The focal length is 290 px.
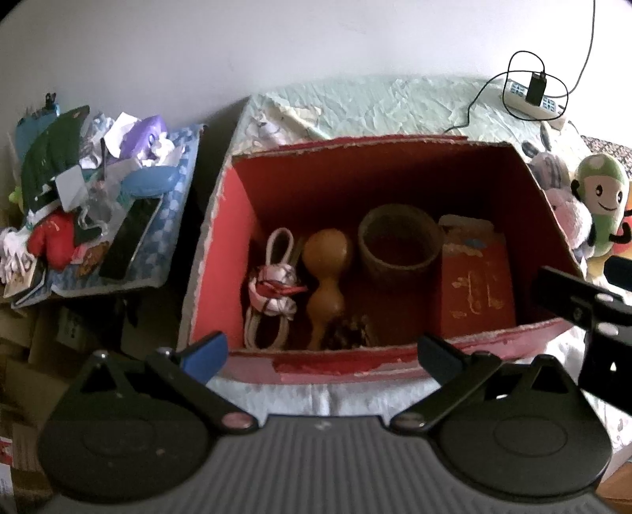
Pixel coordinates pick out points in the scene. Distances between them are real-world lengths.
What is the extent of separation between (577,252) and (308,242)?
1.027 ft

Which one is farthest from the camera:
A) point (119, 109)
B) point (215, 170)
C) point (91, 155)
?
point (215, 170)

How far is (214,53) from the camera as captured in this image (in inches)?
20.00

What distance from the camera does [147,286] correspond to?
37.9 centimetres

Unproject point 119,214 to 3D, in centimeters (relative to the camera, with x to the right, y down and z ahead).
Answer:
(-38.4, -8.9, 44.5)

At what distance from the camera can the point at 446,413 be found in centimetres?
6.1

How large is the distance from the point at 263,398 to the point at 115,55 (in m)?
0.803

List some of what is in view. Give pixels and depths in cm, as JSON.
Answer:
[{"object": "round brown bowl", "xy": [399, 245], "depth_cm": 33.4}, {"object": "patterned knot", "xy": [273, 289], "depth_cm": 27.7}, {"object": "open red cardboard box", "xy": [221, 253], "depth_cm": 24.0}, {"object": "brown gourd", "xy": [326, 277], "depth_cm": 29.5}]

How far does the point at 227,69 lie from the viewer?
21.66 inches

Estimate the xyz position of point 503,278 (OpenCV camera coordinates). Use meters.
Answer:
(0.182, 0.016, 0.264)

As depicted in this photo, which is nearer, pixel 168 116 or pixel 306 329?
pixel 306 329

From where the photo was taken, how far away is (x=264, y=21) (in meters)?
0.460

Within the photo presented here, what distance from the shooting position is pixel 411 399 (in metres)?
0.257

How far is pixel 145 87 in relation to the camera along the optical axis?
54.3cm

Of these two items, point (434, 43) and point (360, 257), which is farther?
point (434, 43)

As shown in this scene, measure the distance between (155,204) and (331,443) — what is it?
52.4cm

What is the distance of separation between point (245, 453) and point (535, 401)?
2.79 inches

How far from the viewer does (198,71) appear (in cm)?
54.0
